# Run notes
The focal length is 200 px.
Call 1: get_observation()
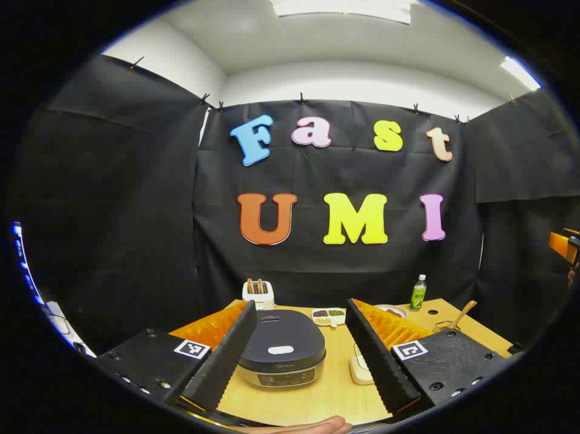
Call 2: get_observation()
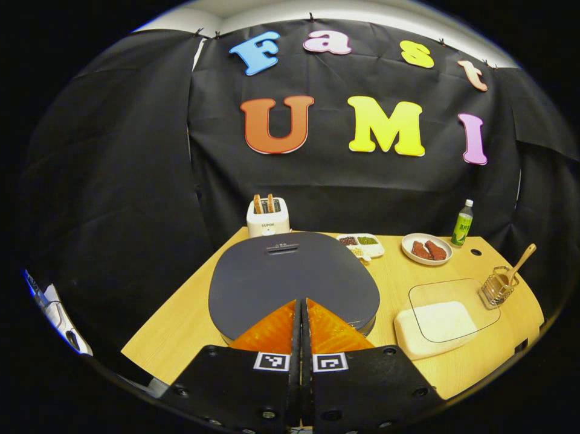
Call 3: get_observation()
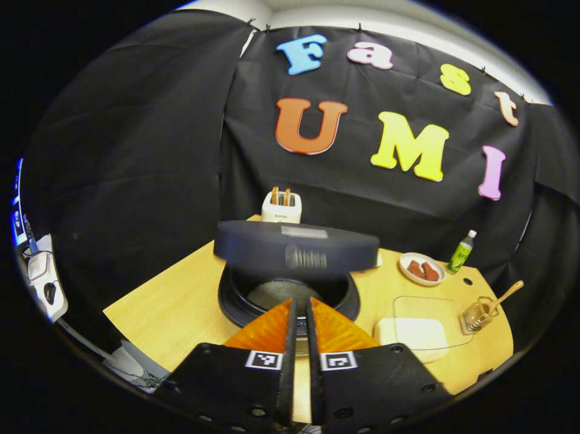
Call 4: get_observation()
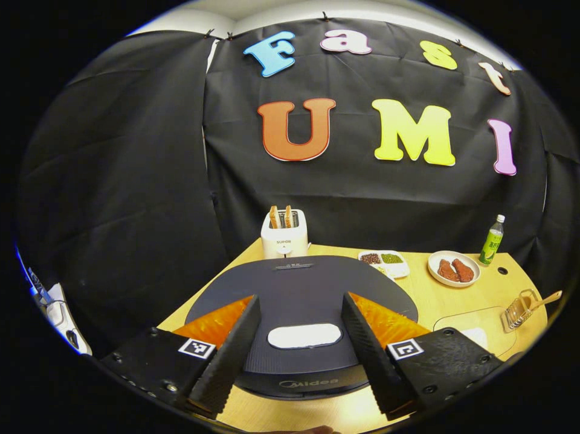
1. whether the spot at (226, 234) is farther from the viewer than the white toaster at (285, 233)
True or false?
true
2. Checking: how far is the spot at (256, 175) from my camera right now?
76.9 centimetres
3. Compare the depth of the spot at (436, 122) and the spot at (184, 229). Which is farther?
the spot at (184, 229)
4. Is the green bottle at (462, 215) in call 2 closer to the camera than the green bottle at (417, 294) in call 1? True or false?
true
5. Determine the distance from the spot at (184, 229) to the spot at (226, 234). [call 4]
22.4 centimetres
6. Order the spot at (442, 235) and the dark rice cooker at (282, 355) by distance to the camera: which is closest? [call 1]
the dark rice cooker at (282, 355)
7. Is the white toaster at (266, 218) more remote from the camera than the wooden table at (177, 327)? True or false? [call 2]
true
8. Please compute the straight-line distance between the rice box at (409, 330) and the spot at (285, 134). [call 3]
90.7 centimetres
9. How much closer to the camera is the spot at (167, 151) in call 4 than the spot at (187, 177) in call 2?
16.5 centimetres
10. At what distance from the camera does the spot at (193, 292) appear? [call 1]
93.3 centimetres
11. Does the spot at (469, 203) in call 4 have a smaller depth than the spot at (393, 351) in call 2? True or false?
false
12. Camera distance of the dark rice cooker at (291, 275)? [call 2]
21.3 centimetres
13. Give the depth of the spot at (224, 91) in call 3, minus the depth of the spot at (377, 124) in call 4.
18.0 centimetres
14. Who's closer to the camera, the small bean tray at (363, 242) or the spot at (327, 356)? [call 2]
the spot at (327, 356)
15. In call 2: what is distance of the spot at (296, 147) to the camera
73.3 centimetres
